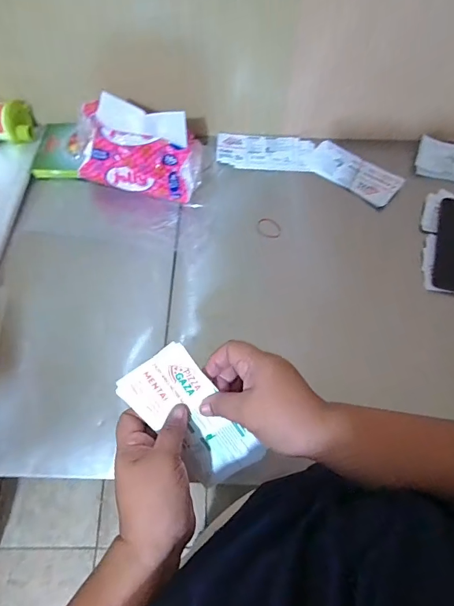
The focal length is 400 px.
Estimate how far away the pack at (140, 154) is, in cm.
63.3
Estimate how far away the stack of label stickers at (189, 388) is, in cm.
37.0
